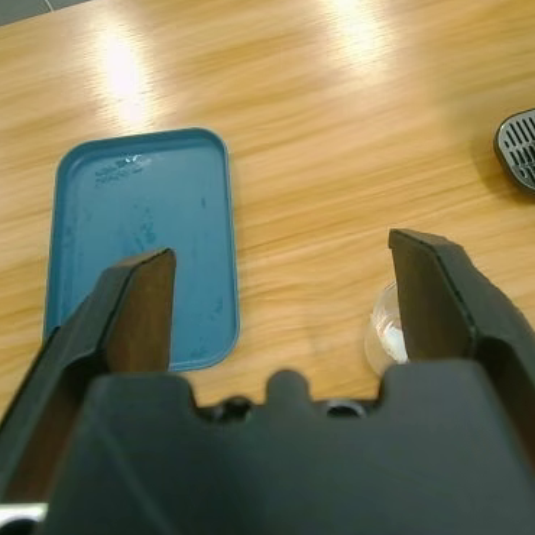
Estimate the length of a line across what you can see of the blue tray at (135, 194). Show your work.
Physical size ≈ 17.1 cm
Opposite edges: (51, 249), (233, 249)
Size in the image = 233 - 51 = 182 px
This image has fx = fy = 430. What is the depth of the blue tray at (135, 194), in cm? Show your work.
Depth = focal length * physical size / size in the image = 430 * 17.1 / 182 = 40.4 cm
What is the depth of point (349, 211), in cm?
39.5
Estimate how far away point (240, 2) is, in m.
0.488
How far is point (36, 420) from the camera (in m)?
0.064
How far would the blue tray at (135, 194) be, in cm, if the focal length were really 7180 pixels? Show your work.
Depth = focal length * physical size / size in the image = 7180 * 17.1 / 182 = 674.6 cm
